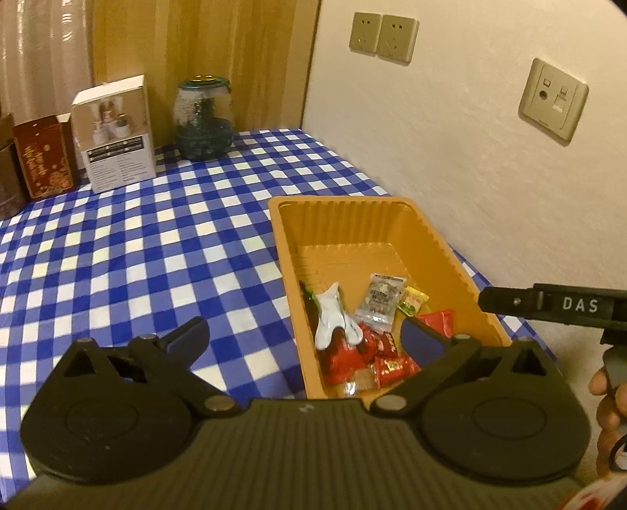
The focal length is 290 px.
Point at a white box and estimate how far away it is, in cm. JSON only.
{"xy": [116, 132], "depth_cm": 39.5}
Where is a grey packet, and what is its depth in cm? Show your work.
Position in the image: (379, 300)
Edges: (365, 296), (397, 307)
Span in pixels = √((397 − 365)² + (307 − 296)²) = 34 px
Real span ≈ 3.8 cm
Depth = focal length × real span ÷ span in pixels = 290 × 3.8 ÷ 34 = 32.4 cm
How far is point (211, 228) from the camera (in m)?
0.410
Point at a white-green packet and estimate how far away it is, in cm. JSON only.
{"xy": [331, 316], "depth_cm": 26.0}
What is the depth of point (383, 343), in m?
0.281
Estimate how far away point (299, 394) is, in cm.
25.0
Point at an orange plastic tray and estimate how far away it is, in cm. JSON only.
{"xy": [439, 243], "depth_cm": 34.4}
